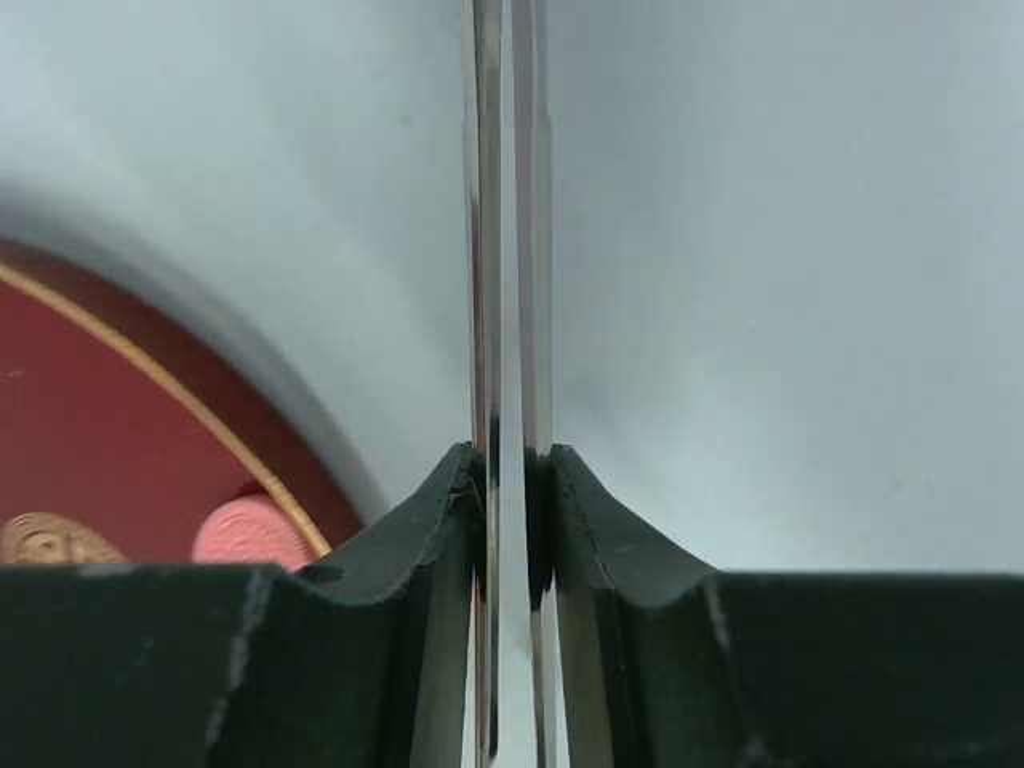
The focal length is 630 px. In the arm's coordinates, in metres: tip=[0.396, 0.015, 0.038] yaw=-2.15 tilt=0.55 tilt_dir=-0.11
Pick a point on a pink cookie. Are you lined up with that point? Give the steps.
Pink cookie: pixel (247, 528)
Going straight down, the gripper lands at: (527, 435)
Error right in the image ≈ -0.090 m
Error up in the image ≈ -0.042 m
Image right, in the arm's axes = (cos(yaw), sin(yaw)) = (cos(-2.15), sin(-2.15)) = (-0.547, -0.837)
Image up, in the arm's axes = (-sin(yaw), cos(yaw)) = (0.837, -0.547)
Move = error right × image right + error up × image up = -0.090 × (-0.547, -0.837) + (-0.042) × (0.837, -0.547) = (0.014, 0.098) m
Goal = tip + move = (0.396, 0.015) + (0.014, 0.098) = (0.410, 0.113) m
Length of the move = √(0.014² + 0.098²) = 0.099 m
Lined up (within 0.02 m)? 0.099 ≥ 0.02, so no
